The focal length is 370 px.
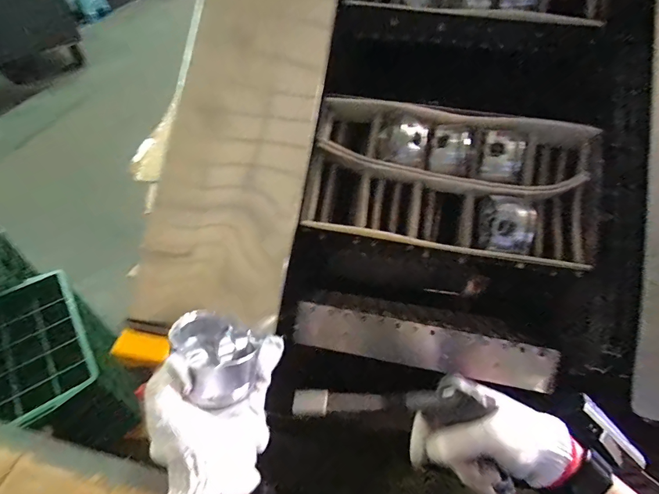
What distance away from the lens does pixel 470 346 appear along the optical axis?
60.2 centimetres

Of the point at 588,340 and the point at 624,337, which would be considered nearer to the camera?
the point at 624,337

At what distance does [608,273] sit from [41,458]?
0.80 metres

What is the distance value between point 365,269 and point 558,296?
1.677 ft

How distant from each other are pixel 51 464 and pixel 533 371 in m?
0.70

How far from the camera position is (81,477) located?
467 millimetres

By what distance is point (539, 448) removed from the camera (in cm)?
31.8

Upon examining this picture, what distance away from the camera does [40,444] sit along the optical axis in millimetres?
490

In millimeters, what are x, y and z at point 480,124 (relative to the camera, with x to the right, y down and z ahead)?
(235, -191, 570)

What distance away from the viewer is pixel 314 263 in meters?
1.06

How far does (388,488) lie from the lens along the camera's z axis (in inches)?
19.67

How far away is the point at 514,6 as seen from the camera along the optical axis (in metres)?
0.60

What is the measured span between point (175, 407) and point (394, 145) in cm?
46.0

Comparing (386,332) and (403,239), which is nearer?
(403,239)

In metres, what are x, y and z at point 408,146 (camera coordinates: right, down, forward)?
(0.122, -0.155, 0.568)

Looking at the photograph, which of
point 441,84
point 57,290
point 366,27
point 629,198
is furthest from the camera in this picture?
point 57,290

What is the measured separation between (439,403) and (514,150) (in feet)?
1.31

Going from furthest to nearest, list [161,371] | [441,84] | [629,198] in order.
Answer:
1. [441,84]
2. [629,198]
3. [161,371]

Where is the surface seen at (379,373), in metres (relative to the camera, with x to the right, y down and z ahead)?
(0.083, 0.210, 0.606)

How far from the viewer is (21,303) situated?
119.7 cm

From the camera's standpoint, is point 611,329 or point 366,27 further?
point 366,27

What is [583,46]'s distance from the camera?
0.61m

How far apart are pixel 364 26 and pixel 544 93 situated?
38.3 centimetres
